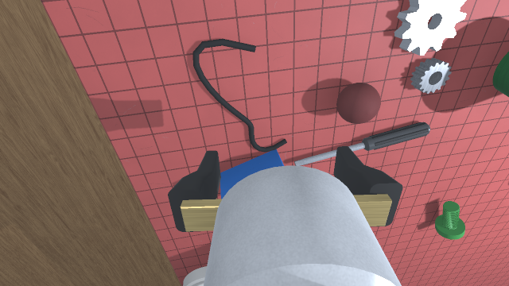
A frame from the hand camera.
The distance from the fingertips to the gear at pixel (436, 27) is 195 mm.
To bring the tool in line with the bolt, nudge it right.
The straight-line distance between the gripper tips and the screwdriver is 171 mm.
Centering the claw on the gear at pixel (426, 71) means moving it 152 mm to the right and 38 mm up.
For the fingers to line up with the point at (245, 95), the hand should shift 24 mm to the left.
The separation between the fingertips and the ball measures 109 mm.
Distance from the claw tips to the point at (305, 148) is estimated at 131 mm.
